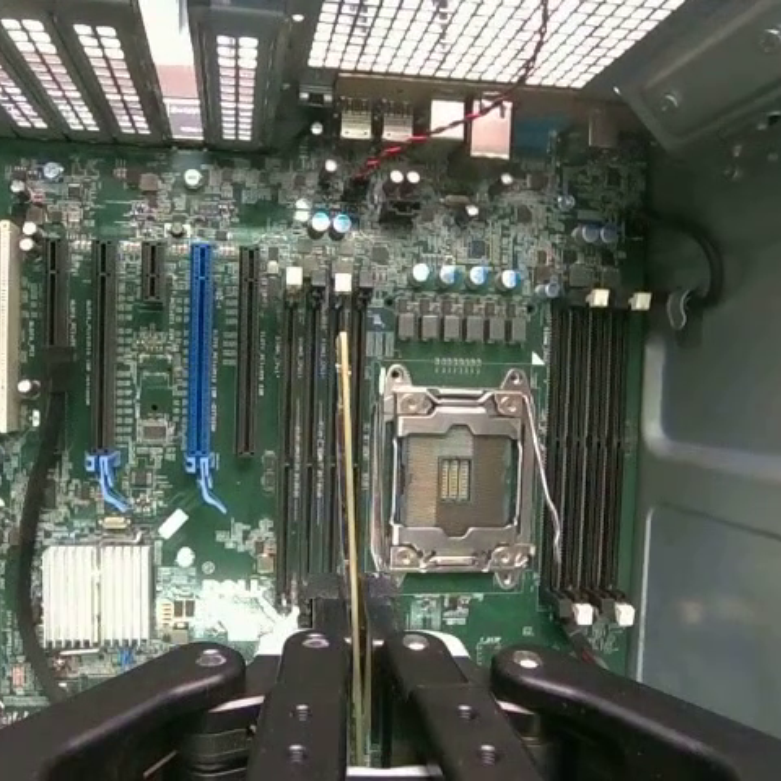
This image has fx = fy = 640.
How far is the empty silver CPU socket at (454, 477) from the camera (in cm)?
29.2
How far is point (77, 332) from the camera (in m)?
0.276
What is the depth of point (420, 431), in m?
0.288
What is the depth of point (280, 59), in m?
0.200
